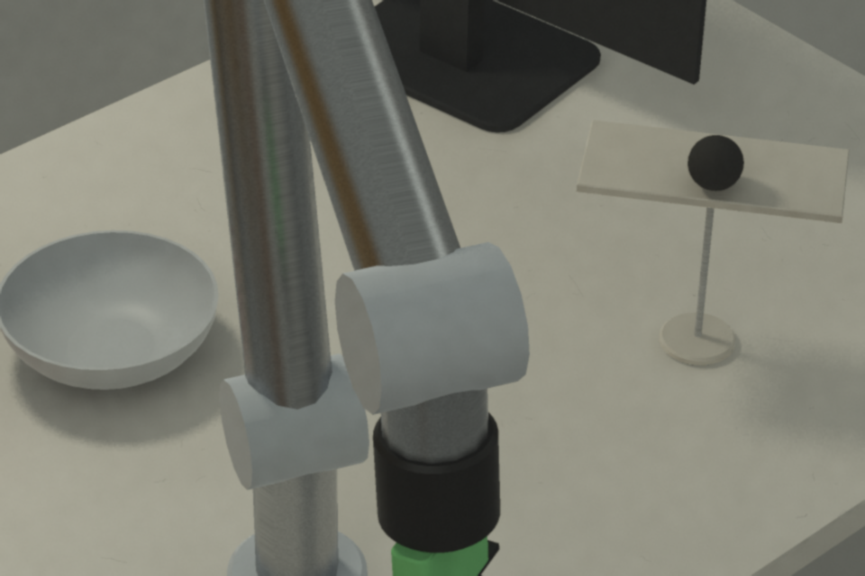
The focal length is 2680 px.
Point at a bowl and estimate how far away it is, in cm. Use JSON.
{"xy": [107, 308], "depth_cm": 220.1}
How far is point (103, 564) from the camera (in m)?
1.98
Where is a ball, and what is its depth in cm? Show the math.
Pixel: (715, 163)
Opposite edges: (687, 162), (743, 162)
Span in the image = 743 - 687 = 56 px
True span ≈ 4.2 cm
Distance = focal length · true span / span in the image = 2680 · 4.2 / 56 = 201.0 cm
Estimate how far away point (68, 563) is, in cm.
197.7
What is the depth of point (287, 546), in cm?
187.5
